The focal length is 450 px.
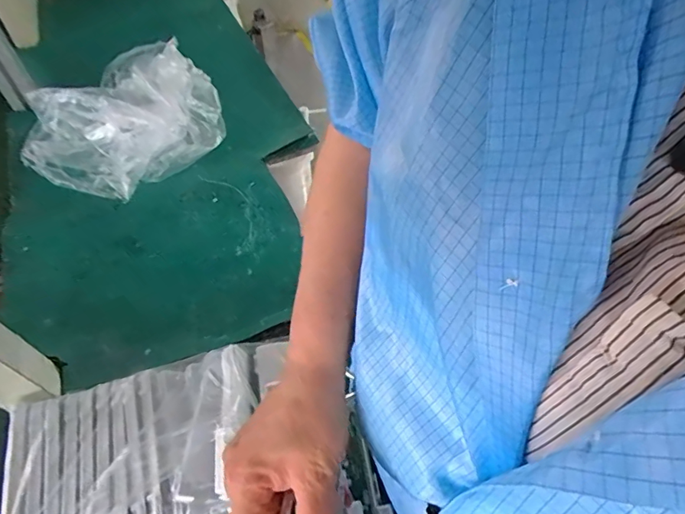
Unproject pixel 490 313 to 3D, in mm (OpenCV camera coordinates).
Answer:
(55, 21, 169)

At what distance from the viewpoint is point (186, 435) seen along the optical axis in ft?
1.23

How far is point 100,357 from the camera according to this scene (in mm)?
483

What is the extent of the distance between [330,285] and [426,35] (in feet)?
0.49

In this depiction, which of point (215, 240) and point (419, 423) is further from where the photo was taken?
point (215, 240)

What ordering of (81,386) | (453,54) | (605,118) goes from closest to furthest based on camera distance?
(605,118)
(453,54)
(81,386)

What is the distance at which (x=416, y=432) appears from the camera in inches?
9.71

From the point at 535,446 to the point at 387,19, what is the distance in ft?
0.69

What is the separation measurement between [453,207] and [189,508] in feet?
1.09

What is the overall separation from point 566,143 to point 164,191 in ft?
1.95

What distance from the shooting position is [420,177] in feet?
0.61

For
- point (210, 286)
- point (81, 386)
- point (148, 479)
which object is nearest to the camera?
point (148, 479)

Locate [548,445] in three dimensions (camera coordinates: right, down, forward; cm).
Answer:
(7.1, 6.5, 15.6)

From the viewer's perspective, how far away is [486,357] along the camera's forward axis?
0.575 feet

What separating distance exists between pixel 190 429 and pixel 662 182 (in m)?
0.36

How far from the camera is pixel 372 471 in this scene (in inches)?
15.79

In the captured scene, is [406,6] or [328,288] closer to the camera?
[406,6]

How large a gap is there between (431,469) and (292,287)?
1.070ft

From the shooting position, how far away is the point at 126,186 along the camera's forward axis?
0.63 metres

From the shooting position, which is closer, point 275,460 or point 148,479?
point 275,460

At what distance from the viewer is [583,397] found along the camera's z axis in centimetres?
14.2

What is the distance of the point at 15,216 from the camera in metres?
0.61

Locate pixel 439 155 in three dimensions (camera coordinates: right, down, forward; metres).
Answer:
(0.038, -0.040, 0.180)
